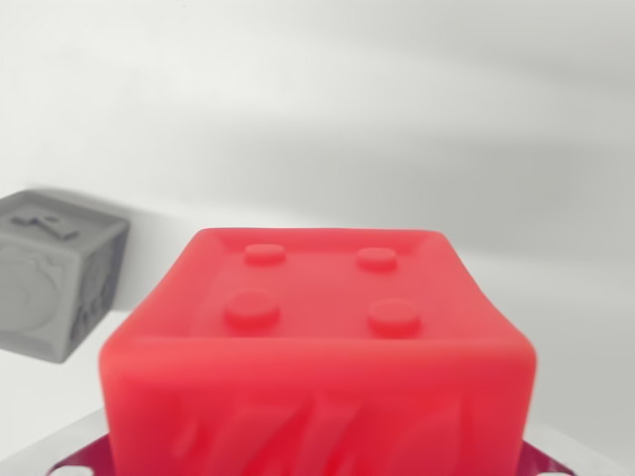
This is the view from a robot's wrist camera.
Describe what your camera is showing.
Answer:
A bright red block with four round bumps on its top fills the lower part of the view, with a grey block bearing raised markings to its left on a pale surface.
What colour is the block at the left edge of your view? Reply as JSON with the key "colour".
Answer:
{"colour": "grey"}
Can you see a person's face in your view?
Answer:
No, there is no face in view.
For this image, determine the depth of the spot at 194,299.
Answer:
7.6 cm
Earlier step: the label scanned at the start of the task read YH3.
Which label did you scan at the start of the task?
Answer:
It was YH3.
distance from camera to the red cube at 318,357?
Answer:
6.5 cm
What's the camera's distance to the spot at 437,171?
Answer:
24.7 cm
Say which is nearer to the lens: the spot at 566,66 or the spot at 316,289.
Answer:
The spot at 316,289
